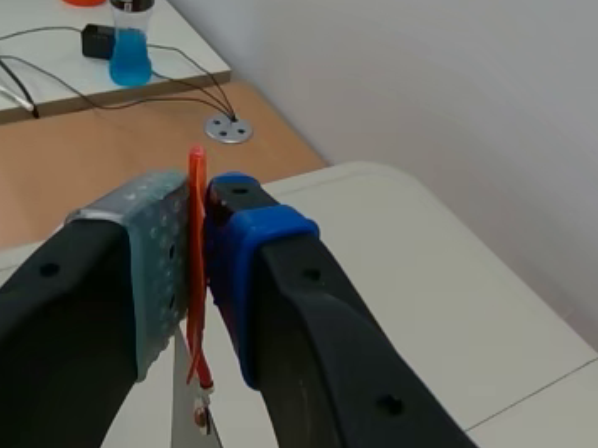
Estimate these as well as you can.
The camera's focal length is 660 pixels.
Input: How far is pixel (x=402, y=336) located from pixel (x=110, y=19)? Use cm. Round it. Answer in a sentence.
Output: The straight-line distance between pixel (x=402, y=336) and pixel (x=110, y=19) is 93 cm.
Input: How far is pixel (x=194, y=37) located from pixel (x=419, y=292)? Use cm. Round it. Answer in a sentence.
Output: The straight-line distance between pixel (x=194, y=37) and pixel (x=419, y=292) is 80 cm.
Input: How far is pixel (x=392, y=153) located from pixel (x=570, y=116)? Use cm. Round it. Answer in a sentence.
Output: The straight-line distance between pixel (x=392, y=153) and pixel (x=570, y=116) is 27 cm.
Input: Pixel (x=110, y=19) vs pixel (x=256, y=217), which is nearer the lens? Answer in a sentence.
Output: Comparing how far pixel (x=110, y=19) and pixel (x=256, y=217) are from the camera, the nearer is pixel (x=256, y=217).
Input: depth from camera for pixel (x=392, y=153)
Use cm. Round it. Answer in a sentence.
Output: Pixel (x=392, y=153) lies at roughly 88 cm from the camera.
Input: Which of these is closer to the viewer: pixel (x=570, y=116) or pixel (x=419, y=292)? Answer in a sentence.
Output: Comparing pixel (x=570, y=116) with pixel (x=419, y=292), the nearer to the camera is pixel (x=419, y=292).
